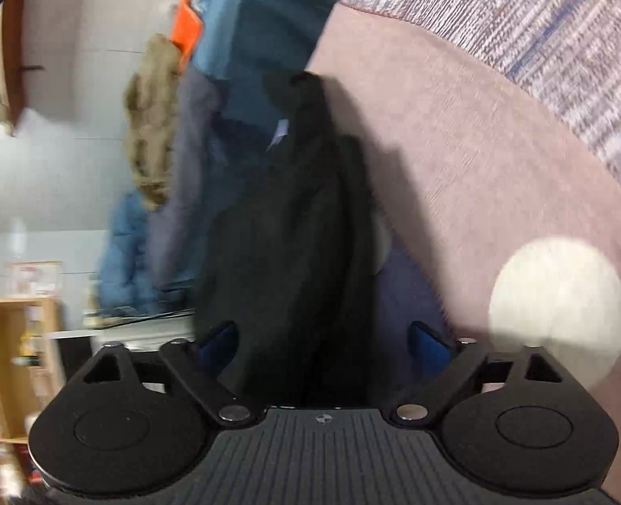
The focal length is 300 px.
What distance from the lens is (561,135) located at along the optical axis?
83mm

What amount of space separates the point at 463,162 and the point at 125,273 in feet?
5.925

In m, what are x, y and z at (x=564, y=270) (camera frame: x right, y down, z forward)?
(0.103, 0.006, 0.091)

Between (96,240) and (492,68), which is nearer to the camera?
(492,68)

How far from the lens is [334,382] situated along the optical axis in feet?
0.469

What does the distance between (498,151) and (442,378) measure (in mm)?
100

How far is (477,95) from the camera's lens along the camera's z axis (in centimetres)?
11.1

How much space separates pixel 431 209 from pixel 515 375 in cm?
9.7

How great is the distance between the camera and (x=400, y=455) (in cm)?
4.5

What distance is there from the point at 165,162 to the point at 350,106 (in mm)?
702

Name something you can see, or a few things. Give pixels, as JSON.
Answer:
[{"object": "black garment", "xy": [297, 248]}]

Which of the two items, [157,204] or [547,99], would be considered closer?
[547,99]

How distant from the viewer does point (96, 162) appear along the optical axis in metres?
1.388

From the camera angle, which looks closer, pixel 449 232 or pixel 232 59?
pixel 449 232

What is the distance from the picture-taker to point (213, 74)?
1.641 ft

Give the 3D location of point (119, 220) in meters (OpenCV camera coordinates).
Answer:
(-1.223, -0.212, 1.648)

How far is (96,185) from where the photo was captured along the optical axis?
157.6 centimetres

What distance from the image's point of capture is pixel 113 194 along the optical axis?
1.735 metres
